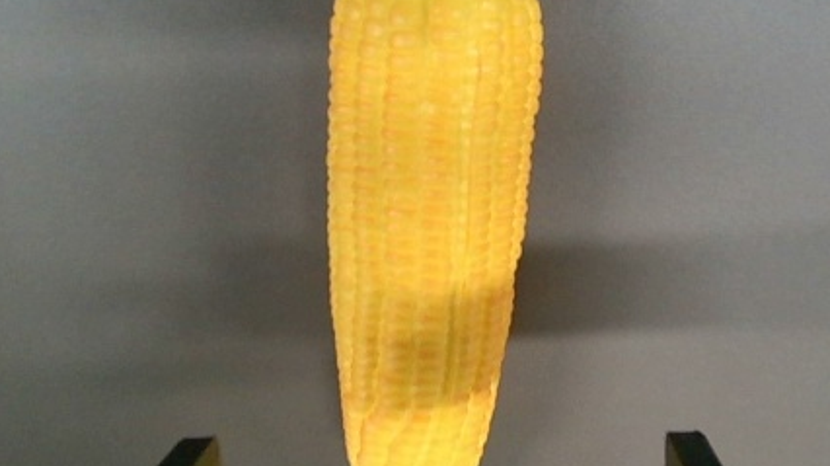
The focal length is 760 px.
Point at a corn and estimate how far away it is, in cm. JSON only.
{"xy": [437, 38], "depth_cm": 16.7}
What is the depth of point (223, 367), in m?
0.242
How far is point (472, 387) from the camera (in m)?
0.201
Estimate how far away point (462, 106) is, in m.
0.171
